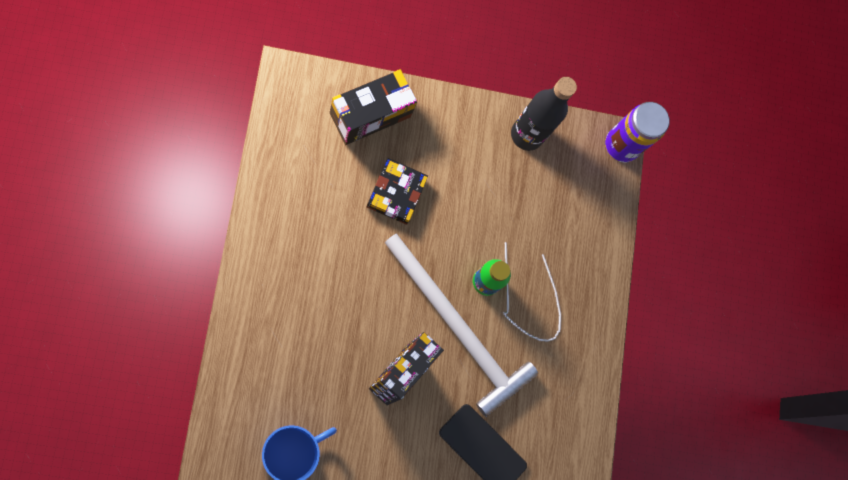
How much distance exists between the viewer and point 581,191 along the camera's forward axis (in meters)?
1.734

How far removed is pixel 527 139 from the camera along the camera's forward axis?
1.684 meters

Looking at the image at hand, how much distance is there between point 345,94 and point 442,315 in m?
0.388

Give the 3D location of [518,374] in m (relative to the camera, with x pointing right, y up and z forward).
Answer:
(0.152, -0.216, 1.625)

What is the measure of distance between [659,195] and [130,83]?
141.9cm

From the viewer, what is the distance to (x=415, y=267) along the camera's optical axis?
1634 millimetres

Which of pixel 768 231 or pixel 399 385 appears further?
pixel 768 231

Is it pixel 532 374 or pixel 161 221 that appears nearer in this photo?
pixel 532 374

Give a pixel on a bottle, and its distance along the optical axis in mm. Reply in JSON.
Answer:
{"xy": [543, 115], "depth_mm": 1587}

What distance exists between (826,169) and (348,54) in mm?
1365

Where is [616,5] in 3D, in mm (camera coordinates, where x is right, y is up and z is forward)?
(539, 657, 2833)

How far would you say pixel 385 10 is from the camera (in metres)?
2.721

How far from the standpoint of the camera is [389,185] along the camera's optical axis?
1.653 meters

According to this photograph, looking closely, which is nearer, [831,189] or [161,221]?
[161,221]

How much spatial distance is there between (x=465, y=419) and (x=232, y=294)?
421mm

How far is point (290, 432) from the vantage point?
61.81 inches

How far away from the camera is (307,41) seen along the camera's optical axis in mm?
2668

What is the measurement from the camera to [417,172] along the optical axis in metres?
1.665
